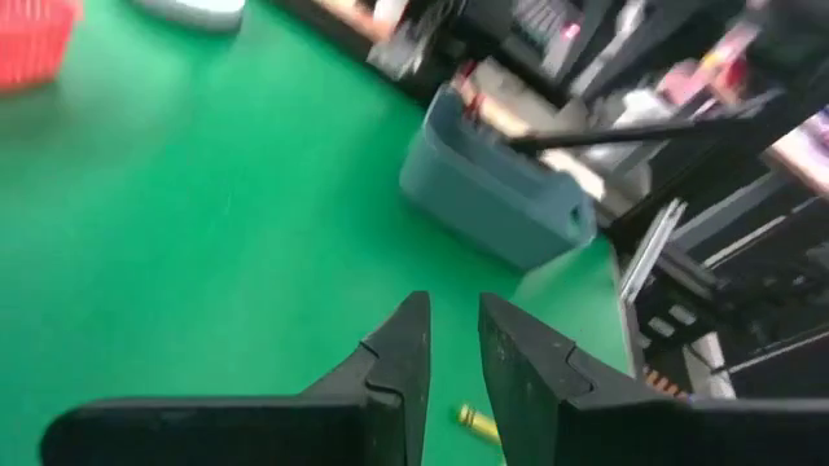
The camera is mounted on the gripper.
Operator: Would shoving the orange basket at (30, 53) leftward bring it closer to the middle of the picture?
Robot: no
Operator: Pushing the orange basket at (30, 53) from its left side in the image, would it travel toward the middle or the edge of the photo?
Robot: the middle
